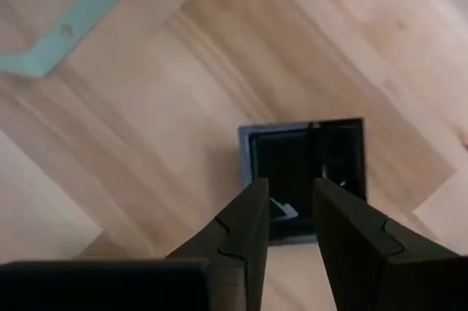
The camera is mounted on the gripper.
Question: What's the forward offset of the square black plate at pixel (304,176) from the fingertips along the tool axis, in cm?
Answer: 4.3

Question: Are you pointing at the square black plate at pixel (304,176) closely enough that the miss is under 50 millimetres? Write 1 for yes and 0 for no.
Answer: 1

